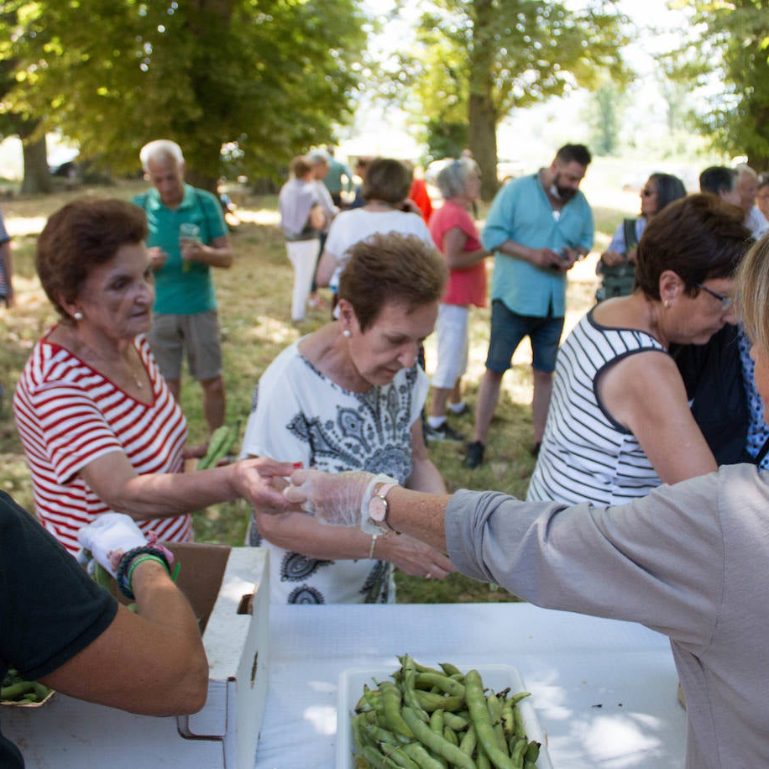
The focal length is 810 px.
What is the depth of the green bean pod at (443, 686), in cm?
170.5
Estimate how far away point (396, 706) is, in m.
1.572
